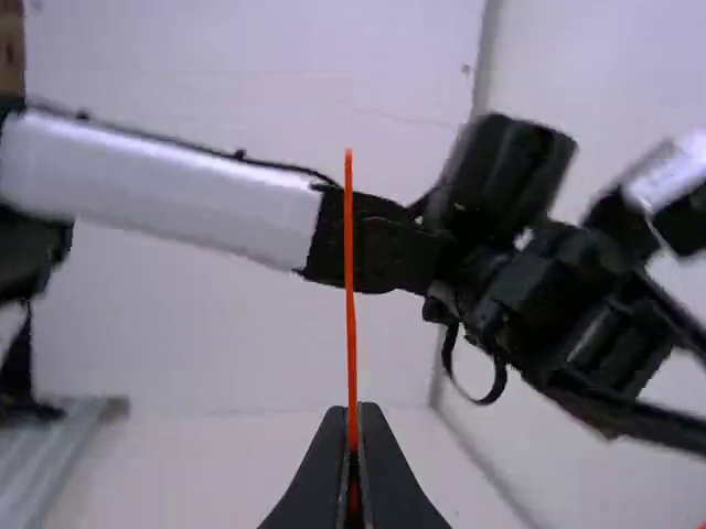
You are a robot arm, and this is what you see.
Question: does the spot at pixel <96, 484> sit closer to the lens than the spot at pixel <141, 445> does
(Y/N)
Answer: Y

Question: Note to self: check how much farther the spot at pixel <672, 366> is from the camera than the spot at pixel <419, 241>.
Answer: Roughly 23.7 centimeters

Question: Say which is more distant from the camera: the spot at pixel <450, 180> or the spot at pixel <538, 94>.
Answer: The spot at pixel <538, 94>

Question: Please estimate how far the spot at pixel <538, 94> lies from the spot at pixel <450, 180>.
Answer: Roughly 54.9 centimeters

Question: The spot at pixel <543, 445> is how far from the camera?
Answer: Roughly 66.9 centimeters

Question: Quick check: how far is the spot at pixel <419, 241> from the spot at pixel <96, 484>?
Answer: Roughly 66.1 centimeters

